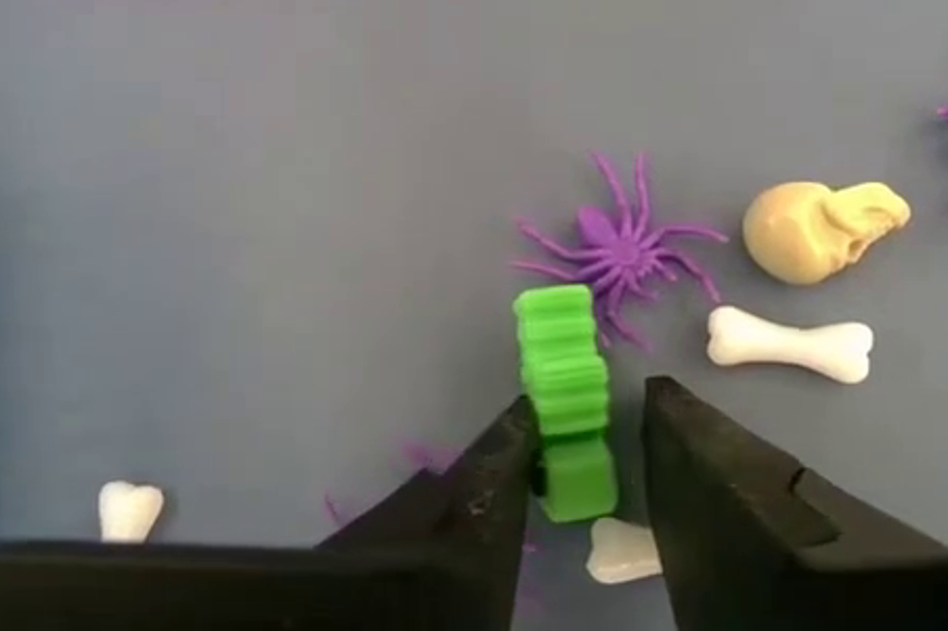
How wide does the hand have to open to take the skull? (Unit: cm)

1.4

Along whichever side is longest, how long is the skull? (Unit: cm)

2.2

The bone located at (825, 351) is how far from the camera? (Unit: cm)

10.5

